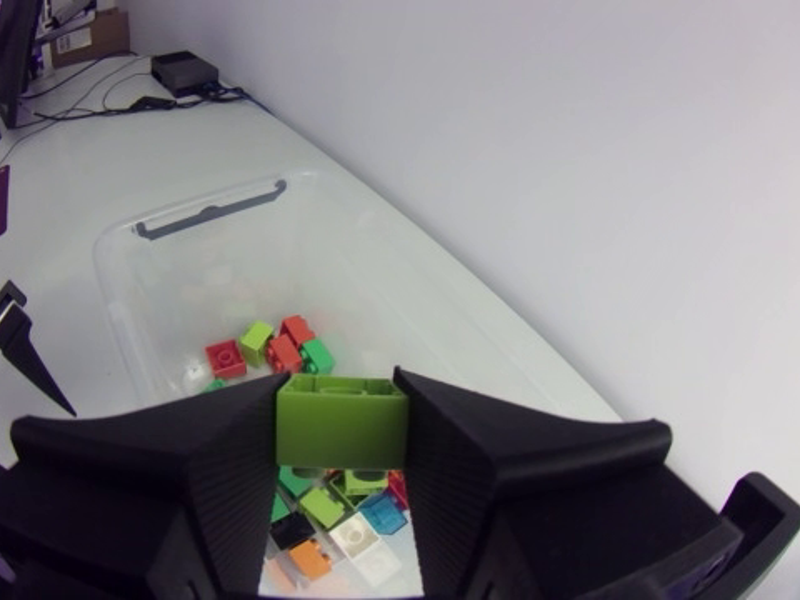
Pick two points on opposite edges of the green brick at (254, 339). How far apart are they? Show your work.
Physical span: about 4.2 cm
Opposite edges: (248, 363), (260, 321)
Apparent span = sqrt((260 - 248)^2 + (363 - 321)^2) = 44 px
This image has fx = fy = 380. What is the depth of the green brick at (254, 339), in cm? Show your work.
Depth = focal length * physical span / apparent span = 380 * 4.2 / 44 = 36.3 cm
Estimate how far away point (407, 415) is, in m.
0.091
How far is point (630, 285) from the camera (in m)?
0.347
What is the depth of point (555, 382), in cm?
41.2
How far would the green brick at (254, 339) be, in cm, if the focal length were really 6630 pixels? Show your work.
Depth = focal length * physical span / apparent span = 6630 * 4.2 / 44 = 632.9 cm
